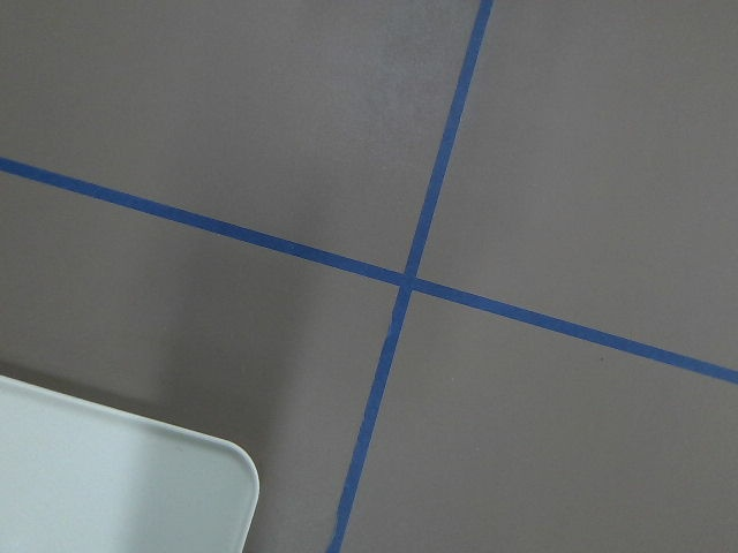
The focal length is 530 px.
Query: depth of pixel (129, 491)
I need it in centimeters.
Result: 38.2 centimeters
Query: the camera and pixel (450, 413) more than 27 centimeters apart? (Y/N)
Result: Y
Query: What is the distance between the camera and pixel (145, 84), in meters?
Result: 0.412 meters
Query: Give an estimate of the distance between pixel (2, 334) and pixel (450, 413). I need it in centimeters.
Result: 33.7 centimeters
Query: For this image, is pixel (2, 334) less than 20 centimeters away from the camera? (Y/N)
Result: N
